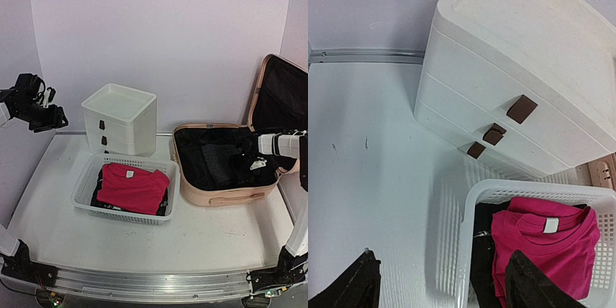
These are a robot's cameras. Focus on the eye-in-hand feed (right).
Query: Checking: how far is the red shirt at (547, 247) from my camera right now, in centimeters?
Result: Maybe 33.7 centimeters.
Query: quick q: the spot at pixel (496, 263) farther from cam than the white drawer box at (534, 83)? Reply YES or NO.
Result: YES
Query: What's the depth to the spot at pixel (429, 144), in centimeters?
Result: It's 40.2 centimeters away.
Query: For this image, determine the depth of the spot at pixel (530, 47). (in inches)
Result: About 8.2 inches from the camera.
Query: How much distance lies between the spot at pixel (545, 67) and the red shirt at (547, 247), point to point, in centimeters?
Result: Best guess: 28.9 centimeters.
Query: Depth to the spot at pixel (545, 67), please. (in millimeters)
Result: Depth: 208 millimeters.
